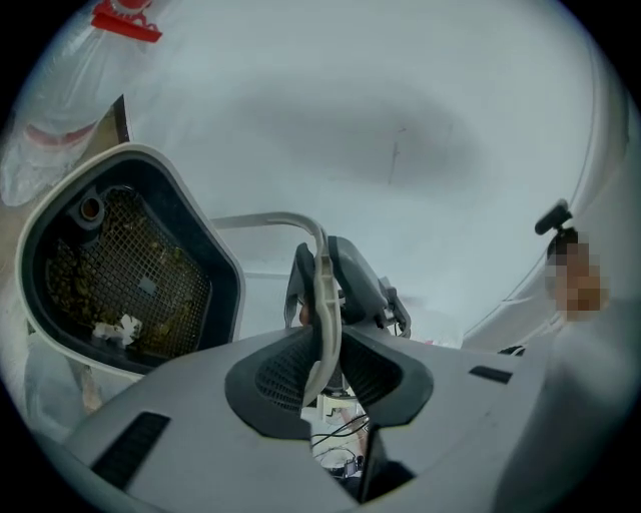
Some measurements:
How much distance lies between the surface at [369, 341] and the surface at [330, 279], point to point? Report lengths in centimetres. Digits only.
5.2

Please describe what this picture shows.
A wide-angle view shows a gripper with dark grey fingers holding the pale handle of a dark-lined basket that contains bits of debris, in front of a large white surface.

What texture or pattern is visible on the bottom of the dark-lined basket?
The bottom of the basket has a fine mesh or grid pattern.

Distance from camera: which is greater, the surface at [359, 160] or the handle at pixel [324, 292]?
surface at [359, 160]

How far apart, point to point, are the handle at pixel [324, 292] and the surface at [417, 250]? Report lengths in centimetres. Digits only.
50.5

